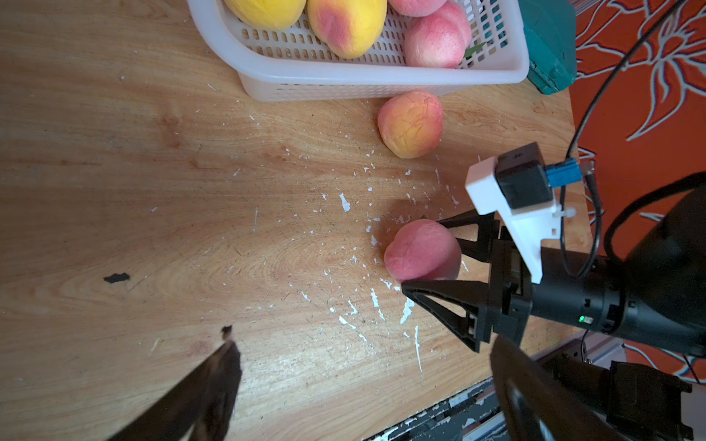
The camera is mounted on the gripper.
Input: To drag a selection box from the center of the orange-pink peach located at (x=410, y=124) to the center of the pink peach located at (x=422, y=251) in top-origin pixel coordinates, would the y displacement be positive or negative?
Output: positive
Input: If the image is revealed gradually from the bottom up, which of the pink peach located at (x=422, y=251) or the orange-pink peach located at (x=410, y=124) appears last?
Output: the orange-pink peach
